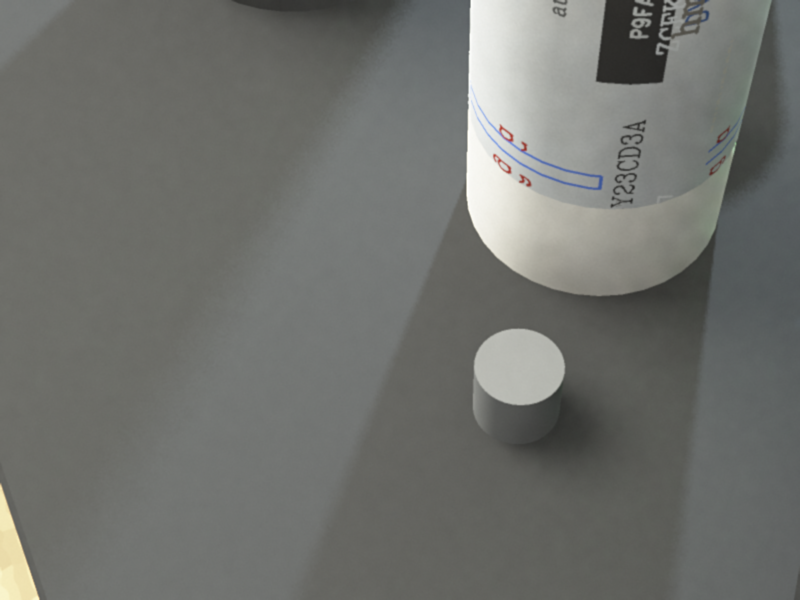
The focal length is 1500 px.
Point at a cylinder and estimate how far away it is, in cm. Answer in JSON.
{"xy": [517, 386], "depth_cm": 39.1}
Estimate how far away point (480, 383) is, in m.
0.391
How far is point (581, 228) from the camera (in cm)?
40.7
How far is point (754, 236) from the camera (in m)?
0.443
